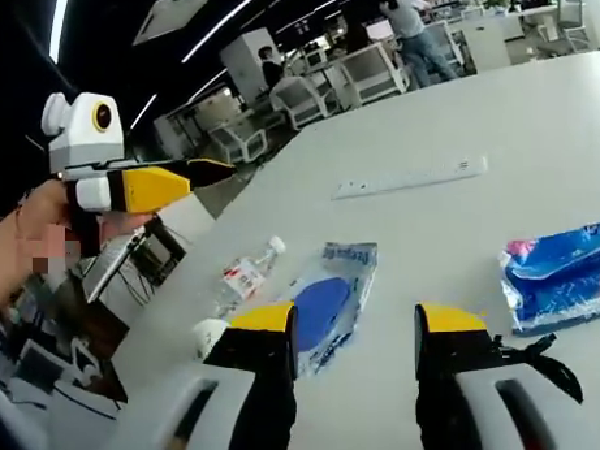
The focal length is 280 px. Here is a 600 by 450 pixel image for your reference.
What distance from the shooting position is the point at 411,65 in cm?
221.6

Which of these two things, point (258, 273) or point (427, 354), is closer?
point (427, 354)

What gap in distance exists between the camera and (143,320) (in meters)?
0.59

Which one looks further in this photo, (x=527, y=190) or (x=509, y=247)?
(x=527, y=190)

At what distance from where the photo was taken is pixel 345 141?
0.78m

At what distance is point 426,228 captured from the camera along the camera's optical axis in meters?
0.35

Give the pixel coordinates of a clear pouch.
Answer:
[326, 303]

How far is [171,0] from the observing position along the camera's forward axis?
2.03 meters

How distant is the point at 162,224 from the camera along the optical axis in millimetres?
826

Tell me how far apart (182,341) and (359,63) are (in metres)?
2.58

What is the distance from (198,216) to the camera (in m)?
2.23

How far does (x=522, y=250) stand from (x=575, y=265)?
0.07 meters

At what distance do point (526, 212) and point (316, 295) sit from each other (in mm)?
290

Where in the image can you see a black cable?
(544,360)

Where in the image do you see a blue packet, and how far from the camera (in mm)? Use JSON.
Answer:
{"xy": [566, 273], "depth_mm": 156}

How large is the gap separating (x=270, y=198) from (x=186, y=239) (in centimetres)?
163.1

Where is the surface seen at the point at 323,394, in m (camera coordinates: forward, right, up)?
(0.250, 0.015, -0.181)

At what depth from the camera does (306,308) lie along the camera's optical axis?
0.34 metres

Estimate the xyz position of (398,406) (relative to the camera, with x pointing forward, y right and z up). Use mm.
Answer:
(199, 78, -170)

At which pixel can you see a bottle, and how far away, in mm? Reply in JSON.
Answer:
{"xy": [238, 280], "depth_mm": 424}

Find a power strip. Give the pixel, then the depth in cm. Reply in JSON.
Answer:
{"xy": [410, 177], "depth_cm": 45.6}

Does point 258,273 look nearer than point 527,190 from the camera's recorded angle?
No
